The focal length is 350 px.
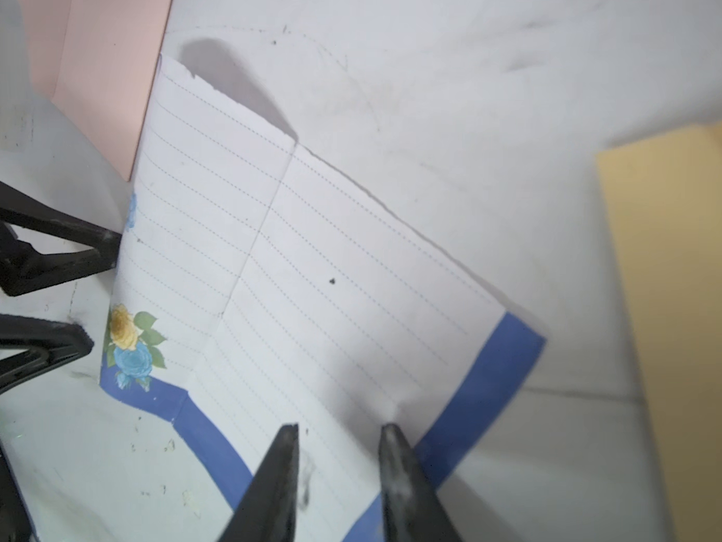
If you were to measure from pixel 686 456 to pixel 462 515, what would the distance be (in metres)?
0.05

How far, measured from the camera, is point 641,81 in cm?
6.5

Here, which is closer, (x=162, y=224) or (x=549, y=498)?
(x=549, y=498)

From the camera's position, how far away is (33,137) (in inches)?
8.90

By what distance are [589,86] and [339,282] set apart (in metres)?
0.07

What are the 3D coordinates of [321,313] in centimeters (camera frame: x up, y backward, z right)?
(-1.2, -10.7, -1.3)

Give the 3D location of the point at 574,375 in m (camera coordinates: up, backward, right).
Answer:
(-0.020, -0.077, 0.044)

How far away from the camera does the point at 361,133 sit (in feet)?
0.31

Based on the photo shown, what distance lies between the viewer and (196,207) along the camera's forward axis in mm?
125

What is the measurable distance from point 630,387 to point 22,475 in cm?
41.1

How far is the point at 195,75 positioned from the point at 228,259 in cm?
6.2

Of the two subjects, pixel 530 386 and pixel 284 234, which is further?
pixel 284 234

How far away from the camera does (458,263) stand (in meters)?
0.09

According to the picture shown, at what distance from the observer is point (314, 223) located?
10.5 centimetres

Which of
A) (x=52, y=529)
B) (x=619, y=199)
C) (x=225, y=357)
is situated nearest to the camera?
(x=619, y=199)

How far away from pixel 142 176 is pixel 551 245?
0.14m

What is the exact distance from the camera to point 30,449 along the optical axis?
0.26 metres

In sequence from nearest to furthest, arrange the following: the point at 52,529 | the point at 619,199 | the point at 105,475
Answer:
the point at 619,199
the point at 105,475
the point at 52,529

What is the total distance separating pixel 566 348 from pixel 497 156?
41 millimetres

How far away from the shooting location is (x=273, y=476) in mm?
79

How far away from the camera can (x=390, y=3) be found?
8.7 cm

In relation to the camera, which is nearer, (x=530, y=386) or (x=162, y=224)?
(x=530, y=386)

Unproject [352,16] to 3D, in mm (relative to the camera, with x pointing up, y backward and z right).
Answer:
(65, -92, -2)
